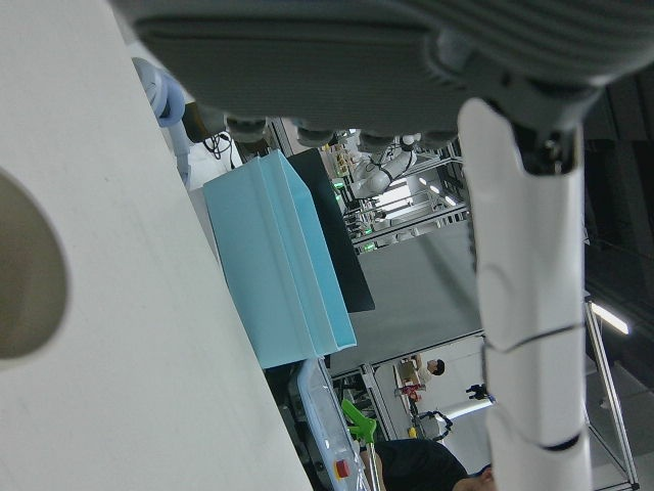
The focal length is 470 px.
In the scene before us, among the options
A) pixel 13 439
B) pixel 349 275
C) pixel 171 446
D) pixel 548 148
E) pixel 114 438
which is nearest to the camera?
pixel 548 148

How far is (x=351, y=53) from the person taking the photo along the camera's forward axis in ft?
0.24

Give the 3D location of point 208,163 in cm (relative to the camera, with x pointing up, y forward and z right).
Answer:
(17.5, 102.6, -26.0)

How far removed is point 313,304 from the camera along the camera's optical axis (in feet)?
2.21

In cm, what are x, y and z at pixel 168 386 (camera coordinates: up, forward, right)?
(-13.2, 43.7, -14.8)

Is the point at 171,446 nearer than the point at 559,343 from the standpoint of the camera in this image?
No

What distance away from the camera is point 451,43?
0.07 meters

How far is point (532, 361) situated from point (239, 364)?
22.30 inches

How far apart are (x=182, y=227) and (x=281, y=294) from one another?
177 mm

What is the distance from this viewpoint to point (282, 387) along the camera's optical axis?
0.83 m

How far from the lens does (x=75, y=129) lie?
43.0cm

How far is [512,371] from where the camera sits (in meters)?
0.09

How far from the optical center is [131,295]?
42.9cm

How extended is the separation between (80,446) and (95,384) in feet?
0.15

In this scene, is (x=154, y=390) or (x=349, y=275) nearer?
(x=154, y=390)

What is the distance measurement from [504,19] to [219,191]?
700 mm

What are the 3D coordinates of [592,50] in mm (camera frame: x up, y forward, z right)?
(25, 61, 34)

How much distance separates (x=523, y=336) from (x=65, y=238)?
372 millimetres

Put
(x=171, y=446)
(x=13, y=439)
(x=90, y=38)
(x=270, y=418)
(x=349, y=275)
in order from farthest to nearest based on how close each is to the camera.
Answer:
1. (x=349, y=275)
2. (x=270, y=418)
3. (x=90, y=38)
4. (x=171, y=446)
5. (x=13, y=439)

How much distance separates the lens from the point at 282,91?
8.3 centimetres

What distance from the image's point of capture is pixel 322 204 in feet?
3.10

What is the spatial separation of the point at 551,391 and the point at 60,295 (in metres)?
0.19

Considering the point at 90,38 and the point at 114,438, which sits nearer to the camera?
the point at 114,438
